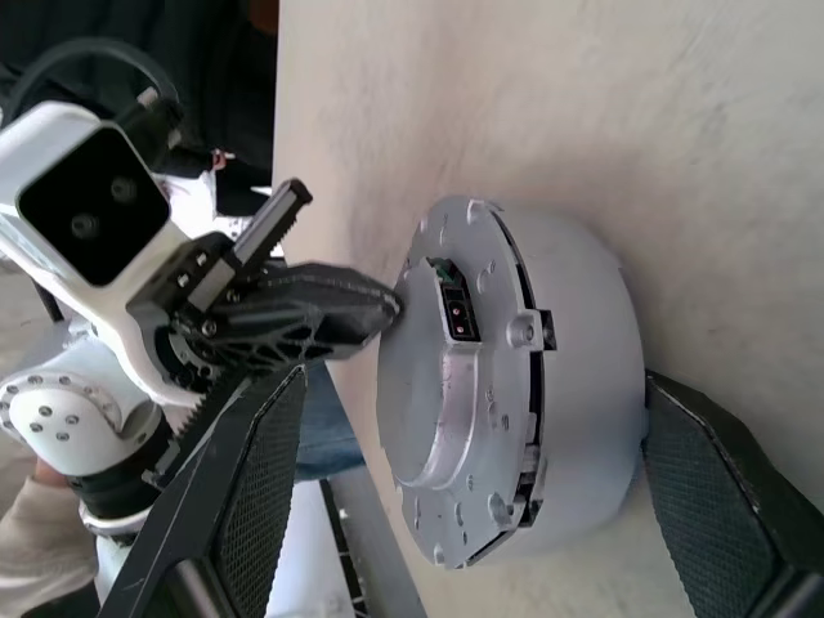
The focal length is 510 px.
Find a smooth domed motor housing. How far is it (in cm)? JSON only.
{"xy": [586, 375], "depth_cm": 8.8}
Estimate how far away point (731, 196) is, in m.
0.091
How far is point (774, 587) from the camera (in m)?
0.061
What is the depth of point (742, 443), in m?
0.073
